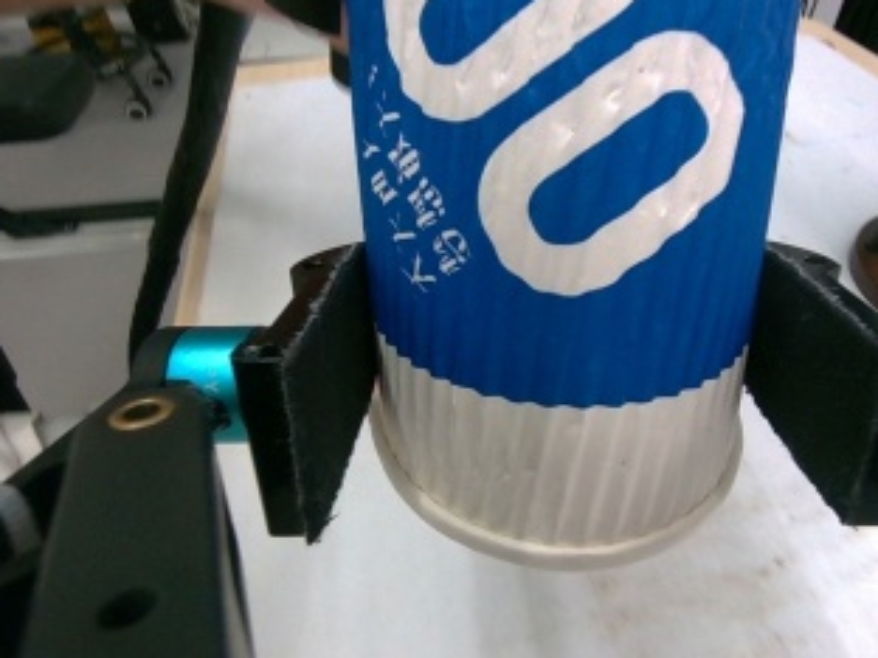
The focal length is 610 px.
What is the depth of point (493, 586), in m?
0.203
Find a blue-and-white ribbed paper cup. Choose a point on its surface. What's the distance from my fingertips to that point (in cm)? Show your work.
Where the fingertips would meet: at (557, 355), depth ≈ 11.2 cm
Blue-and-white ribbed paper cup: at (569, 102), depth ≈ 7.1 cm
Ahead = object depth − fingertip depth = 7.1 − 11.2 = -4.1 cm
Right of the fingertips ≈ -0.2 cm
Down from the fingertips ≈ -3.2 cm
Distance = √(ahead² + right² + down²) = √((-4.1)² + (-0.2)² + (-3.2)²) = 5.2 cm
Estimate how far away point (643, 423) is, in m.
0.102
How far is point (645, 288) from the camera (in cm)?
8.0
